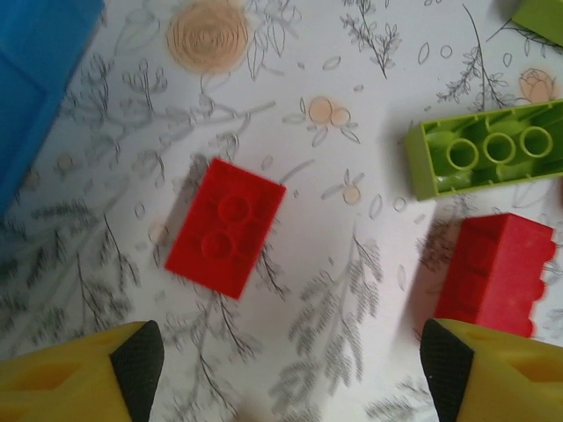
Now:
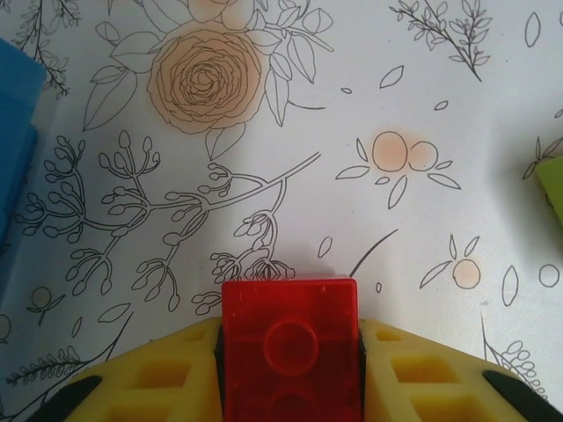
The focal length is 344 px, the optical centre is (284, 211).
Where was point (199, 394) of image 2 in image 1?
on the gripper
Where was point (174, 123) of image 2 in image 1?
[181, 62]
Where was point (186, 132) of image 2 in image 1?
[188, 70]
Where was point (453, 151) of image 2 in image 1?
[359, 118]
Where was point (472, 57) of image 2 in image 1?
[384, 62]
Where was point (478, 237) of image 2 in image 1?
[363, 174]
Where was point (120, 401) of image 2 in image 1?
on the gripper
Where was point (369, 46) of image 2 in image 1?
[321, 39]
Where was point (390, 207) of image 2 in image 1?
[313, 146]
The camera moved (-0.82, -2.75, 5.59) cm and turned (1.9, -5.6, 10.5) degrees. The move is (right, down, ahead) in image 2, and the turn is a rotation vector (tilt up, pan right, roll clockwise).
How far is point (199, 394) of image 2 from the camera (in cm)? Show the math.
In image 1: it moves with the camera, so can't triangulate
Depth by eye: about 6.3 cm
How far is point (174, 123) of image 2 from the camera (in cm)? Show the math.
In image 1: (181, 62)
Lens distortion: small
Corrected for the turn = (181, 62) rotated by (-1.9, 5.6, -10.5) degrees = (194, 96)
Shift in y = 96 - 123 = -27 px
Pixels from centre = 96 - 211 = -115 px
Depth = (focal length * move down - pixels from centre * move ahead) / shift = (344 * (-2.75) - (-115) * 5.59) / (-27) = (-946 - (-642.85)) / (-27) = -303.15 / (-27) = 11.2 cm
